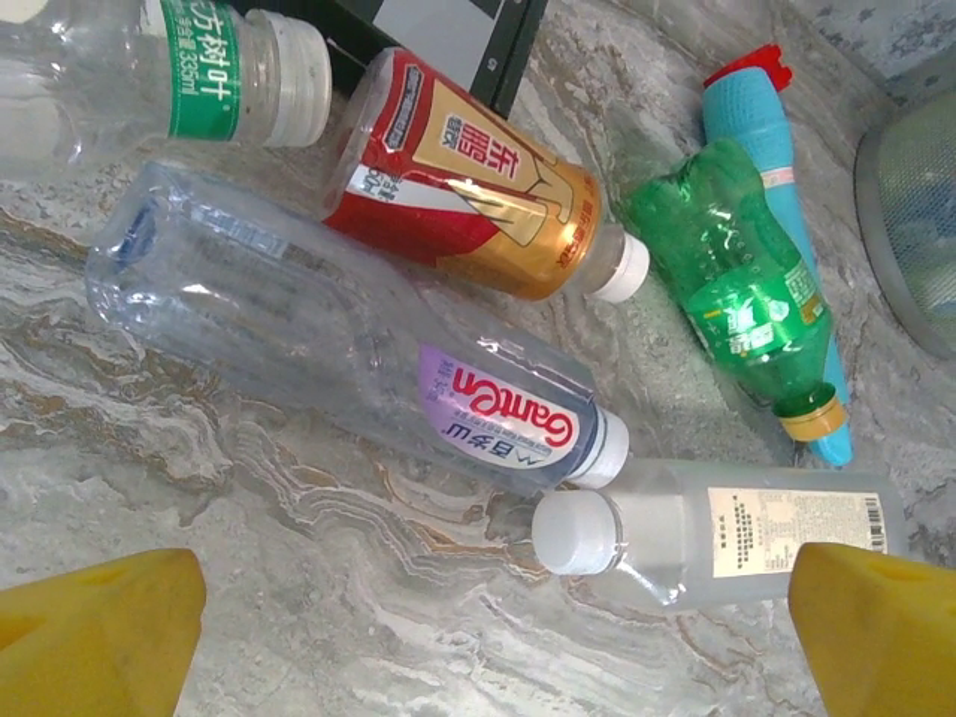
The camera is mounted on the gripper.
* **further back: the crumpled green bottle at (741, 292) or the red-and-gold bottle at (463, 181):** The crumpled green bottle.
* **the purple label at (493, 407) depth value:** 183mm.
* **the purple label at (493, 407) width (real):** 26mm.
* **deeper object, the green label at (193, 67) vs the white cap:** The white cap.
